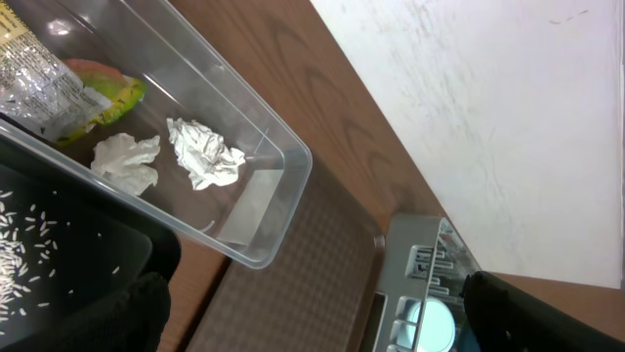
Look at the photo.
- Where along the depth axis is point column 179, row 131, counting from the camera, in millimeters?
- 305 mm
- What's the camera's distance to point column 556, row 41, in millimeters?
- 419 mm
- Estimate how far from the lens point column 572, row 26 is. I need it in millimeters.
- 399 mm
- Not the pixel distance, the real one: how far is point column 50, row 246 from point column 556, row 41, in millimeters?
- 606 mm
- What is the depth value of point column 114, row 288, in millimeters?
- 278 mm
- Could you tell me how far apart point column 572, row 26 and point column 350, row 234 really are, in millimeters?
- 417 mm
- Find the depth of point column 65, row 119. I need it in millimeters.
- 240 mm
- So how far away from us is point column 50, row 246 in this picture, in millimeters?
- 247 mm
